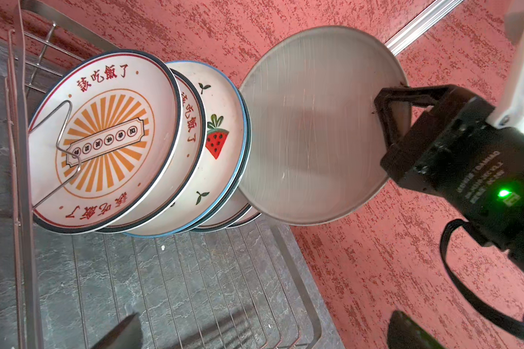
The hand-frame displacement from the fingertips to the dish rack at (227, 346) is 2.1 in left, 10.3 in down and 6.0 in forward.
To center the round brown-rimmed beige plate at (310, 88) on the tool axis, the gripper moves 2.1 in right and 2.0 in up.
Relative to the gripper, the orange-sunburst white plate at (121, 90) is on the left.
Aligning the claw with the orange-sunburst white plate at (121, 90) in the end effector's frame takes 5.9 in left and 2.1 in up.
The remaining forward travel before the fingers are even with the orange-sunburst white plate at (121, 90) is 8.4 in.
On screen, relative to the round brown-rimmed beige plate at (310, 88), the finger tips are lower.
